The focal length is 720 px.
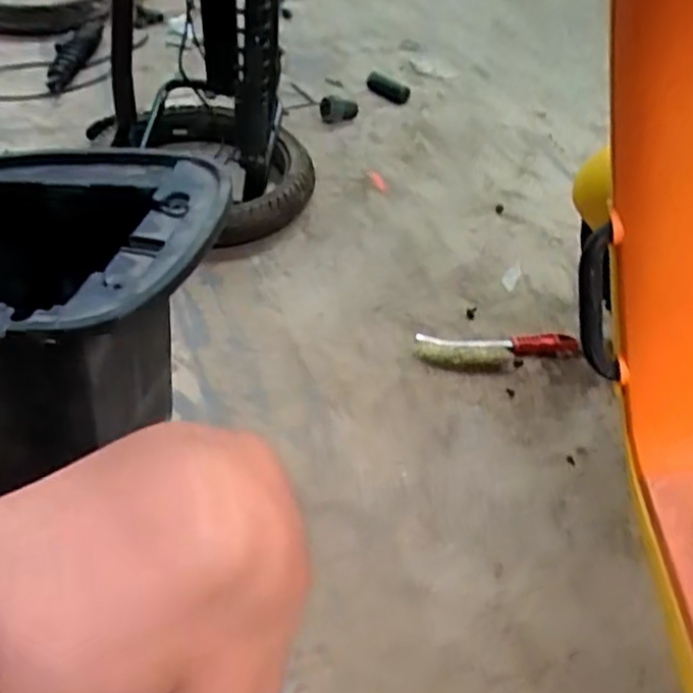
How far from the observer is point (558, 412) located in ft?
3.054

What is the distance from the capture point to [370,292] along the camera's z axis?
1.023 metres

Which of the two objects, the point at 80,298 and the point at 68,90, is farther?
the point at 68,90

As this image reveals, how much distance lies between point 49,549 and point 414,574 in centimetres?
50.0

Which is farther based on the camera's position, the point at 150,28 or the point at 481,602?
the point at 150,28

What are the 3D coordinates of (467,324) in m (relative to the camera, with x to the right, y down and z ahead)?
(0.171, -0.031, 1.025)

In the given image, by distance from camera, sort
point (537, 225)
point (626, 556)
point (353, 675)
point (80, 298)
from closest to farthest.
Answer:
1. point (80, 298)
2. point (353, 675)
3. point (626, 556)
4. point (537, 225)

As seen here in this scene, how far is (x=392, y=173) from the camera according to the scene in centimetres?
121.4

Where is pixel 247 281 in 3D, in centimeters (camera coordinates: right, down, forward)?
(-14.0, -9.1, 102.0)

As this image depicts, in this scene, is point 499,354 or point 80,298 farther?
point 499,354

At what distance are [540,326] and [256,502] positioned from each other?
773 mm

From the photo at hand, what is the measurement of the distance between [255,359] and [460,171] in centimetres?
58.7

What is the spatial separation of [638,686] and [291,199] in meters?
0.759

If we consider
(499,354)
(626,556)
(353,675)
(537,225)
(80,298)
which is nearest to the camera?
(80,298)

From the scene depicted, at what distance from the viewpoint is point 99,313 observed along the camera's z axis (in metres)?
0.477

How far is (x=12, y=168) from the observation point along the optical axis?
63.0 centimetres

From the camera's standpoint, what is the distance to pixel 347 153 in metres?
1.232

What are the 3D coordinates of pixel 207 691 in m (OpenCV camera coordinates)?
(-0.068, 0.169, 0.354)

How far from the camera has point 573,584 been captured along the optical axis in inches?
29.52

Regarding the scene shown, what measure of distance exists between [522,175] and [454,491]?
68.5cm

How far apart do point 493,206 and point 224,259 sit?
1.503 feet

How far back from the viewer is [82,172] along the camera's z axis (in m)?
0.617

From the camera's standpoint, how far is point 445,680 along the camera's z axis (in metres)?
0.678
